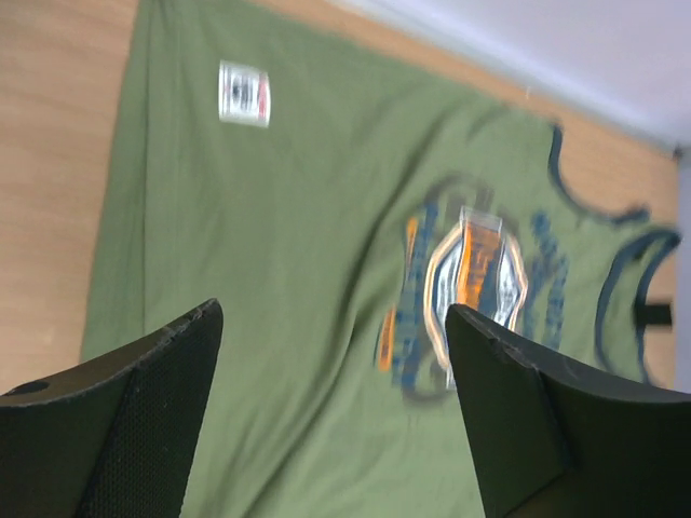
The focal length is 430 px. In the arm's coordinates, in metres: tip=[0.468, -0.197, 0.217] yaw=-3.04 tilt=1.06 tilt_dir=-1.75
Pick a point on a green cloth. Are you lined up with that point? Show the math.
Green cloth: pixel (394, 194)
Where the gripper would land if lowered vertically: (222, 311)
Gap right in the picture ≈ 0.156 m
Gap up in the picture ≈ 0.110 m
Picture right, in the arm's axes = (cos(yaw), sin(yaw)) = (cos(-3.04), sin(-3.04)) = (-0.995, -0.101)
Picture up, in the arm's axes = (-sin(yaw), cos(yaw)) = (0.101, -0.995)
Move = gap right * picture right + gap up * picture up = 0.156 * (-0.995, -0.101) + 0.110 * (0.101, -0.995) = (-0.144, -0.125) m
New position = tip + move = (0.468, -0.197) + (-0.144, -0.125) = (0.324, -0.322) m
Distance to move = sqrt((-0.144)^2 + (-0.125)^2) = 0.191 m
Lined up (within 0.02 m)? 0.191 >= 0.02, so no
